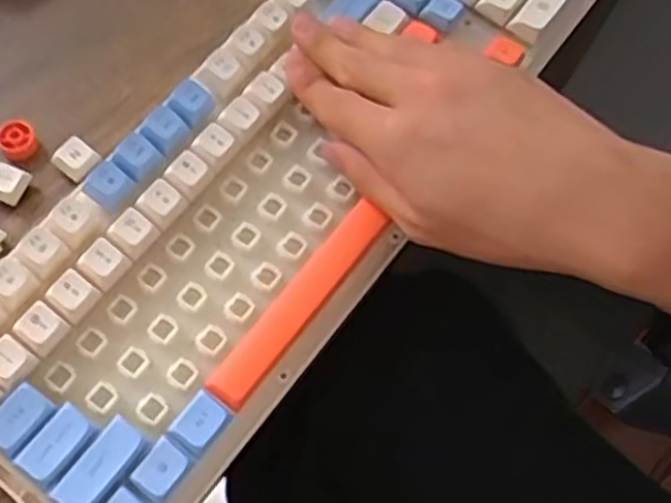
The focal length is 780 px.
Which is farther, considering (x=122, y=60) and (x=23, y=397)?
(x=122, y=60)

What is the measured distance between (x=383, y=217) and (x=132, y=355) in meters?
0.124

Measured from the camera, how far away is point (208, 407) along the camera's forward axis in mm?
306

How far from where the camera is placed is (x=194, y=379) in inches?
12.51

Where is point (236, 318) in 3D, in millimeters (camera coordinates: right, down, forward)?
(-44, 29, 334)

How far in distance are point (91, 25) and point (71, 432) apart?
230 mm

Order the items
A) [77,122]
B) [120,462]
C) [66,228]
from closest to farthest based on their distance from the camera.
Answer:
1. [120,462]
2. [66,228]
3. [77,122]

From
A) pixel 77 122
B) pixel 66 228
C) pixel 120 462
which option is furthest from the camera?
pixel 77 122

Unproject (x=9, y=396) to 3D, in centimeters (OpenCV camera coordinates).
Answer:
(-12.9, 5.7, 29.3)

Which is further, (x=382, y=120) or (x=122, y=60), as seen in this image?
(x=122, y=60)

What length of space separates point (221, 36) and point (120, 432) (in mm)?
235

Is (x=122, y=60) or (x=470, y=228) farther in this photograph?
(x=122, y=60)

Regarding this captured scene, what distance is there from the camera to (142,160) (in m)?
0.342

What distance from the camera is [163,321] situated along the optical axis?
32.6 centimetres

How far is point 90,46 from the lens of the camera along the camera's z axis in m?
0.405

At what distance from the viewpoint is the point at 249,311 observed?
33.6cm

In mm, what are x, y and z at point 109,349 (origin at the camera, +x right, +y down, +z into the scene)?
(-96, 41, 318)

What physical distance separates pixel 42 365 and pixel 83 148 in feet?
0.375

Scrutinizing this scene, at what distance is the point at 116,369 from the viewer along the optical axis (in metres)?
0.317

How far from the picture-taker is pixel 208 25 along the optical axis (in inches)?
16.90

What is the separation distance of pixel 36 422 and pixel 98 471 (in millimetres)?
32

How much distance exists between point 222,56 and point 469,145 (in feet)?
0.437

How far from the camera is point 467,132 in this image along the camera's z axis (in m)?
0.306
